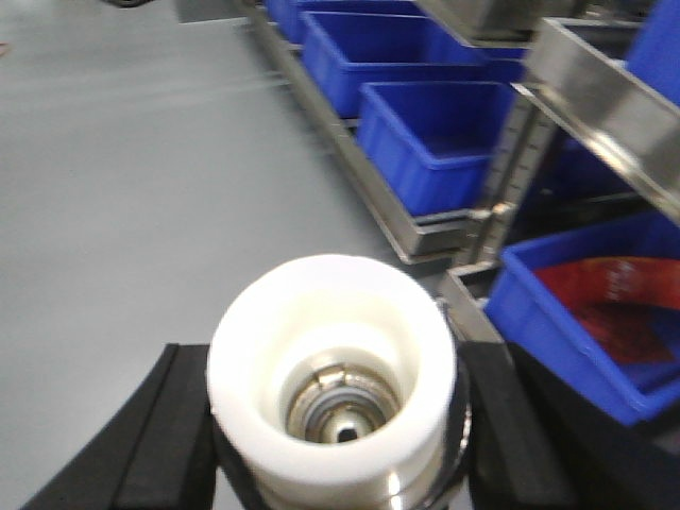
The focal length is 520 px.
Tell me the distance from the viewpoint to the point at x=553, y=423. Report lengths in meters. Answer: 0.092m
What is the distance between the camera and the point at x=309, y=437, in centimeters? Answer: 11.1cm
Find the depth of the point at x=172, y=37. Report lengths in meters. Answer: 2.306m
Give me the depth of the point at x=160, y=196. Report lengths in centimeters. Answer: 167.6cm
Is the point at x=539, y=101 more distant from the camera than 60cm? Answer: yes
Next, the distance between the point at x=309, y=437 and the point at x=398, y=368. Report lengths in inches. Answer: 1.0in
